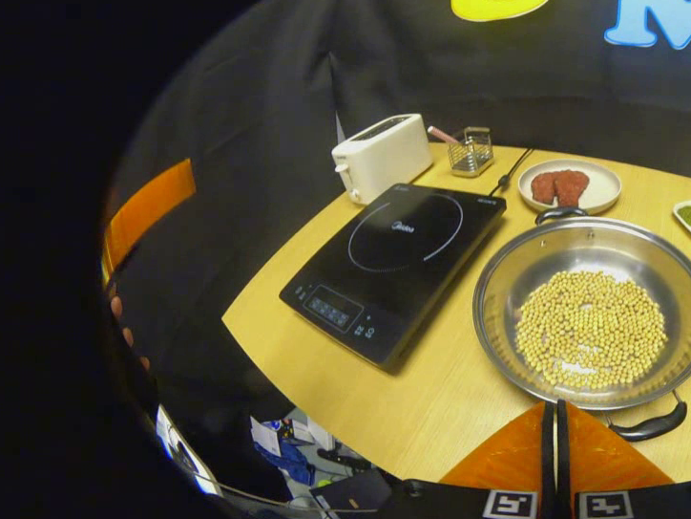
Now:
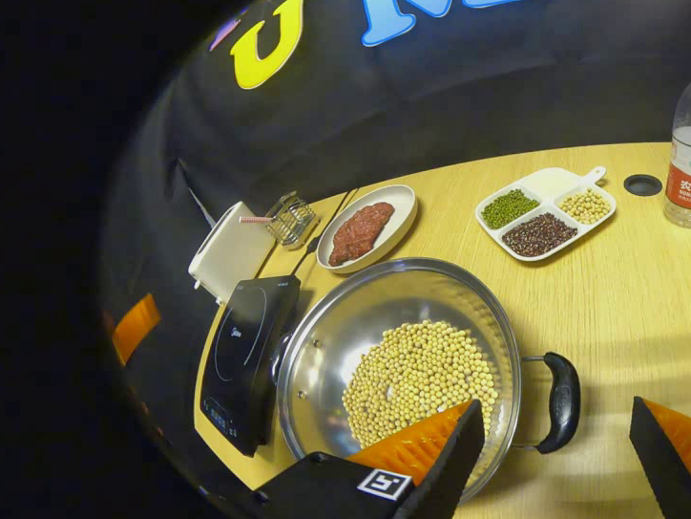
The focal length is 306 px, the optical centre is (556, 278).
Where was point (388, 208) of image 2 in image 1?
[585, 178]
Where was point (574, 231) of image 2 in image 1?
out of view
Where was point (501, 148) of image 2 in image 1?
[676, 168]
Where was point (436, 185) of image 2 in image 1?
[622, 177]
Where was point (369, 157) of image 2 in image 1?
[559, 130]
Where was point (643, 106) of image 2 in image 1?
out of view
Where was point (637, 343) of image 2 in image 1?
out of view
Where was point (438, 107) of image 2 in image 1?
[644, 118]
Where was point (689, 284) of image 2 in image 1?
out of view
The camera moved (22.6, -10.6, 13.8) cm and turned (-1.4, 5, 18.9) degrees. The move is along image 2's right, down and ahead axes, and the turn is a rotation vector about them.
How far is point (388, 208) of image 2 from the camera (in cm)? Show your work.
Match in image 1: (585, 178)
Lens distortion: too large to triangulate
Depth by eye ≈ 47.6 cm
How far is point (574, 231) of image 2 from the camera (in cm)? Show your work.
Match in image 1: out of view, so can't triangulate
Depth by eye ≈ 35.3 cm
